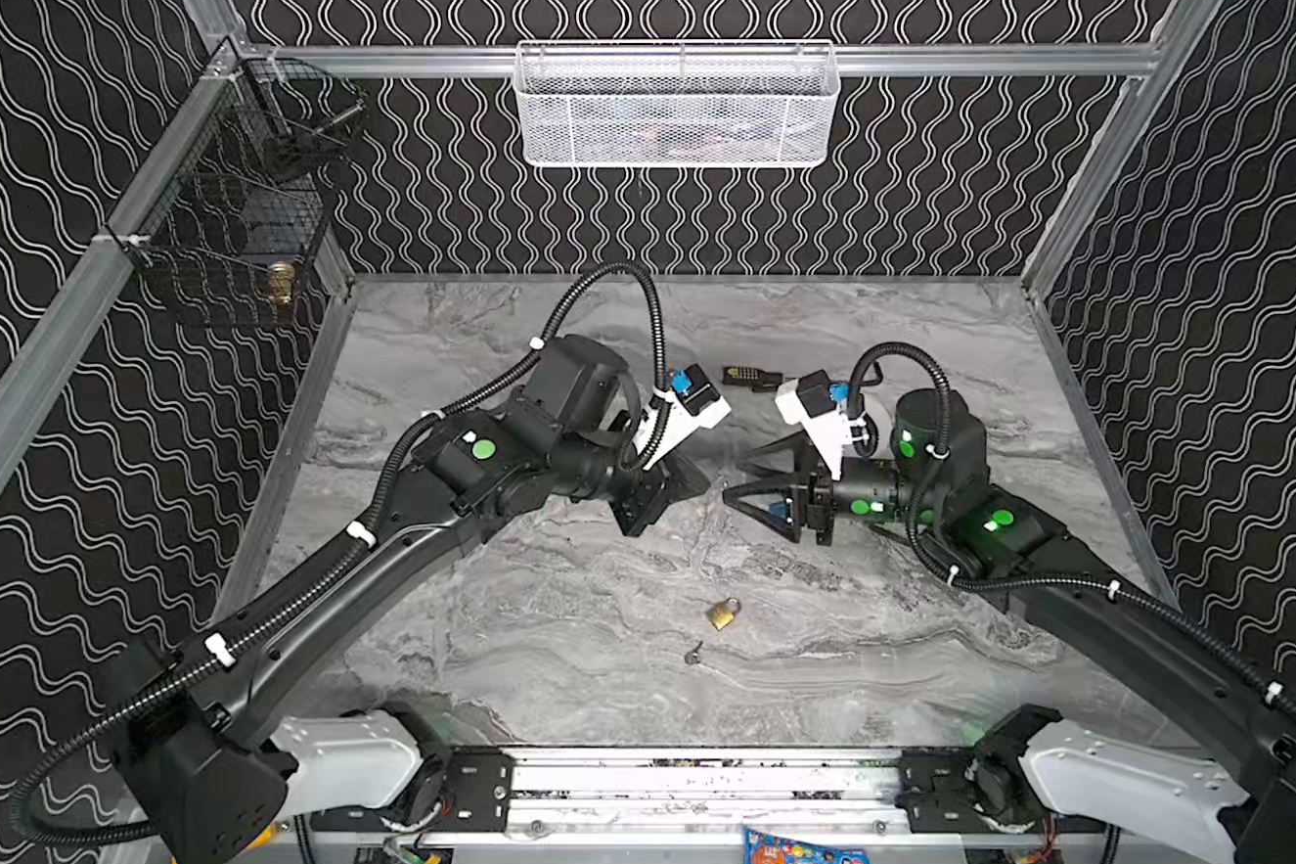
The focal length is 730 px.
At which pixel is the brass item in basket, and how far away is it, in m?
(280, 272), 0.824 m
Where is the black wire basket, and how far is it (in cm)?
(234, 216), 95.1 cm
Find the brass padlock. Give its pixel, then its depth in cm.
(722, 614), 86.4 cm
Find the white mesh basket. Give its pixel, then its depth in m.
(650, 104), 1.291 m
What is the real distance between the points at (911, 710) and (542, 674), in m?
0.416
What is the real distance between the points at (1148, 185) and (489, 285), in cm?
97.7
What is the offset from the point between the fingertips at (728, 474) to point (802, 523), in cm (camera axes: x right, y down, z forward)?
5.9, 3.4, -6.6
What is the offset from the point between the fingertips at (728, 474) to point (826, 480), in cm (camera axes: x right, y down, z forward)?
7.7, -0.6, -7.7
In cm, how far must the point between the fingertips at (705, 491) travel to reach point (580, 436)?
16.4
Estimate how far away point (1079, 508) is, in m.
0.967
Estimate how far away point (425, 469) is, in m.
0.497
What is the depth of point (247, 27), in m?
0.930
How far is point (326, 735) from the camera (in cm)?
54.5
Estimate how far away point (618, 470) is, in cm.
60.4
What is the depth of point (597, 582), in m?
0.904
